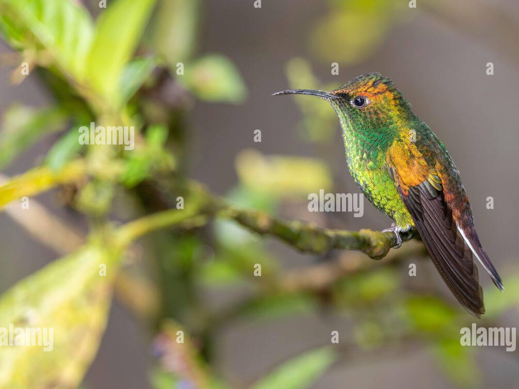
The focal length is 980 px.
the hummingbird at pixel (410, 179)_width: 3 centimeters.
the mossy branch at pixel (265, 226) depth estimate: 30 centimeters.
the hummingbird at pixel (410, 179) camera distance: 29 centimeters.
